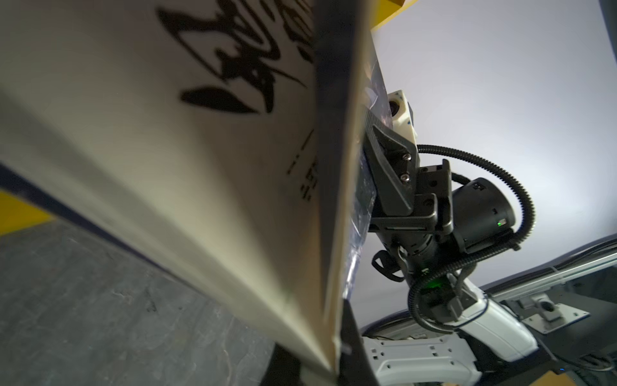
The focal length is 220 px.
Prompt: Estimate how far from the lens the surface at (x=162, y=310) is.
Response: 27.1 cm

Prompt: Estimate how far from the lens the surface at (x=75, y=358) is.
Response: 19.2 cm

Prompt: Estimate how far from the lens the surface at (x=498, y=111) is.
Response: 56.6 cm

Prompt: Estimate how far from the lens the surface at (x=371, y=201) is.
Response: 16.7 cm

